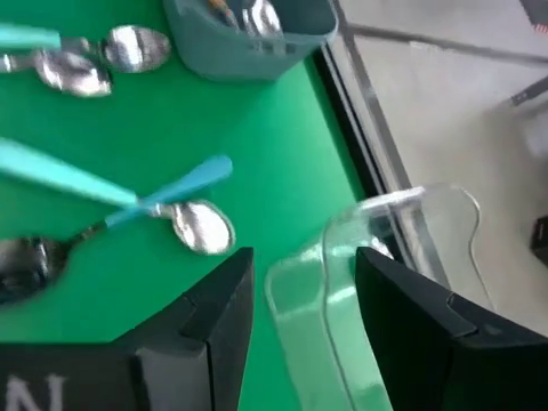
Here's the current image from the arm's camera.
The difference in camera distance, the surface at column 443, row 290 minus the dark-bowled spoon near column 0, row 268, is -136 mm.
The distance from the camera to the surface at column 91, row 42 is 303 mm.
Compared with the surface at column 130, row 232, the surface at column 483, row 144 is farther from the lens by 1802 mm.
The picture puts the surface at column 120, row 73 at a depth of 310 mm.
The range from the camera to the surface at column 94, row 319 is 246 mm.
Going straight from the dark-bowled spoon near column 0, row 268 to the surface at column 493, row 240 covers 2070 mm.
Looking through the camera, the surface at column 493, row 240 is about 1847 mm away.
